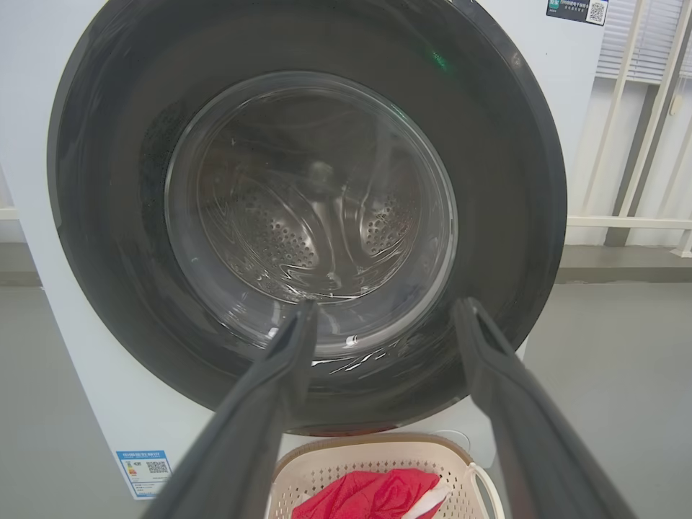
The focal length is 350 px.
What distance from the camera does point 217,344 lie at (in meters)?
0.433

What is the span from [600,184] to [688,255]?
0.560 m

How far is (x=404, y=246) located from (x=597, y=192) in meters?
1.330

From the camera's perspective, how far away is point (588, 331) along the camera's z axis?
1.058 m

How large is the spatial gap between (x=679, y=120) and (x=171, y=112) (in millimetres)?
1698

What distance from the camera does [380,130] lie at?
376 millimetres

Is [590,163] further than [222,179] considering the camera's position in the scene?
Yes

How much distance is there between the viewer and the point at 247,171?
413mm

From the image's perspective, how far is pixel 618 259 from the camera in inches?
53.52

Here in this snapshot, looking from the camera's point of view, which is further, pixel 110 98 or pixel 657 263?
pixel 657 263

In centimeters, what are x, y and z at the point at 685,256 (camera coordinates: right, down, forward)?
(150.4, -2.0, 134.8)

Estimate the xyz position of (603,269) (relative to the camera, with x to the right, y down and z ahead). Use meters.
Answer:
(1.057, 0.040, 1.309)

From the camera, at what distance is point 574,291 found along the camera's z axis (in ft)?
4.258

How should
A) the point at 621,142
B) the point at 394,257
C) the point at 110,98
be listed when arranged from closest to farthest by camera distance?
the point at 110,98, the point at 394,257, the point at 621,142

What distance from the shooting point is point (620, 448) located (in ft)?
2.129

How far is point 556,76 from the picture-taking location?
12.63 inches

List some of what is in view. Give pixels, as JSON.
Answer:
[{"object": "steel drum", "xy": [307, 231]}]

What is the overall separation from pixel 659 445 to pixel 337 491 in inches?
29.11
